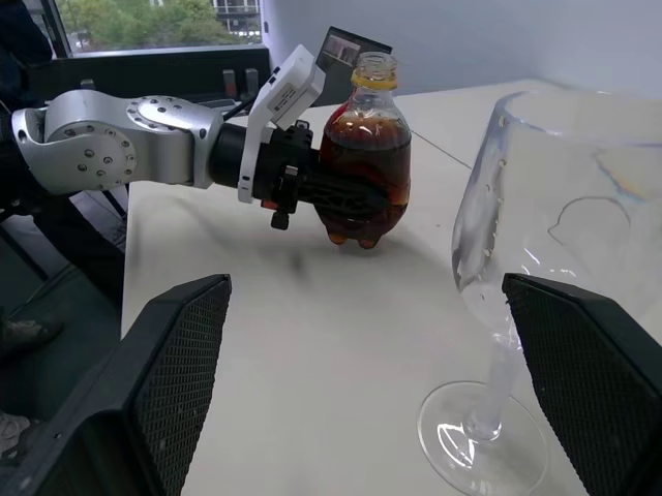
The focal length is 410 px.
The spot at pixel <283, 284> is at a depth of 0.310 m.
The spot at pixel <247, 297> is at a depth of 0.299 m.
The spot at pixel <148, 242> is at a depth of 0.355 m.
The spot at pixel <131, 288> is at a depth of 0.308 m.
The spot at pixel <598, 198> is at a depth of 0.119 m.
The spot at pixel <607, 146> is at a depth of 0.112 m.
